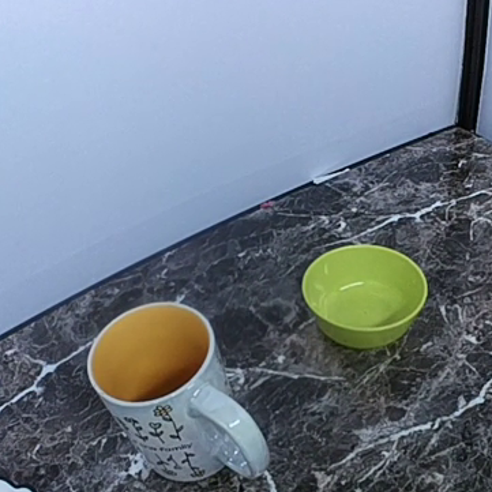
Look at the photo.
Q: Laying a cloth over one half of the frame, left or right, which half leaves the orange-lined mug uncovered?
A: right
Q: To get the orange-lined mug out of the picture by the shortest sideways route, do I slide it right or left?
A: left
